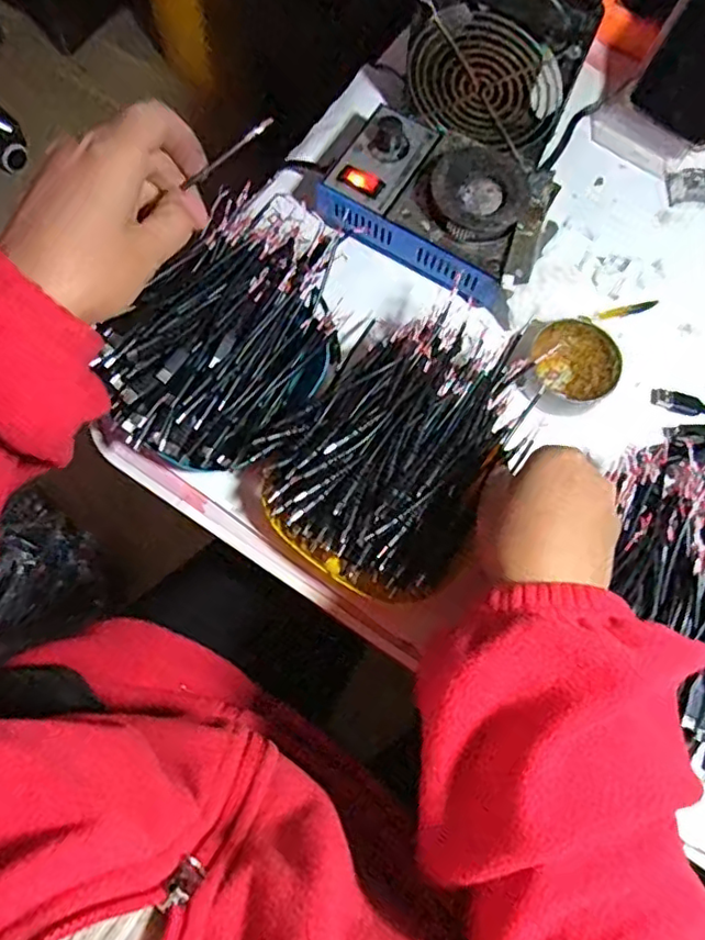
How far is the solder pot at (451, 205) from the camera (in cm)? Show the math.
Endpoints: (340, 155), (539, 255)
Actual size ≈ 16.4 cm
Size in the image = √((539 - 340)² + (255 - 155)²) = 223 px
Focal length ≈ 650 px
Distance = focal length × actual size / size in the image = 650 × 16.4 / 223 = 47.8 cm
